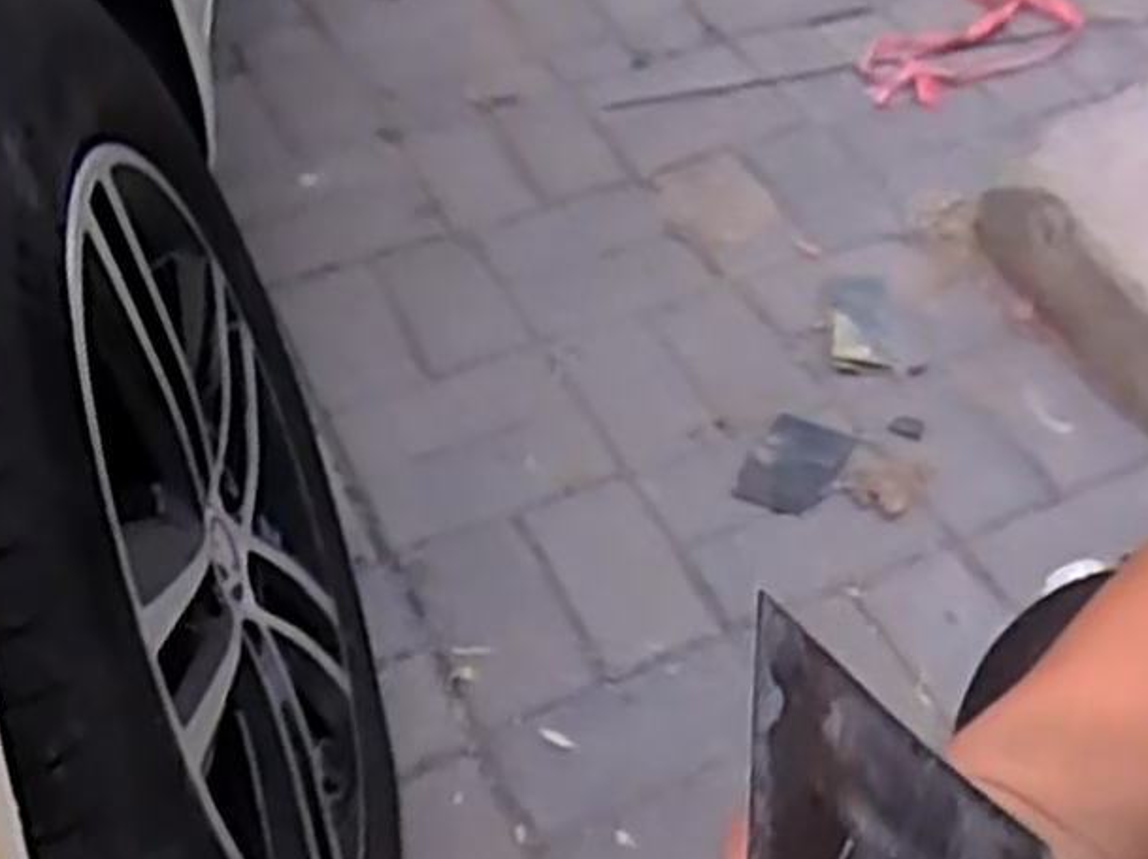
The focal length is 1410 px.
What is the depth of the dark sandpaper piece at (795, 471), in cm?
114.7
